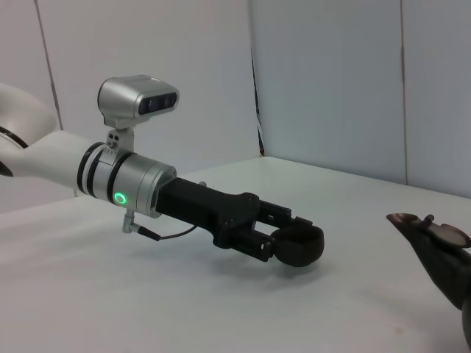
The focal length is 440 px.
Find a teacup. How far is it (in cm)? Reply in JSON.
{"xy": [298, 245], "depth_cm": 40.8}
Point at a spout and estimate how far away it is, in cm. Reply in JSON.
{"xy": [434, 245], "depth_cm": 29.4}
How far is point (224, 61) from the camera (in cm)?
91.7
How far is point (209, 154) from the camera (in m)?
0.939
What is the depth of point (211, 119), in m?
0.925
